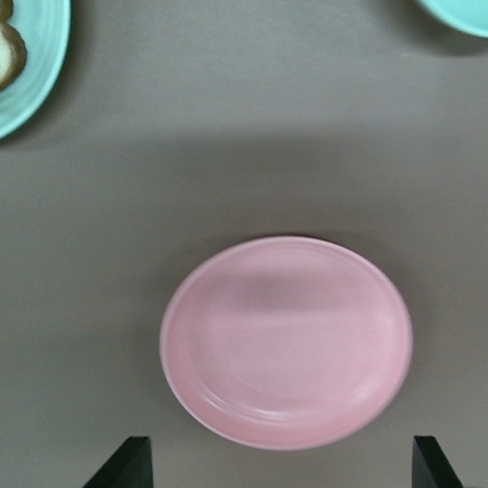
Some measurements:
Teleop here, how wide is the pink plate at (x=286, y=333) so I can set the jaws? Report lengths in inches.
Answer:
7.8 inches
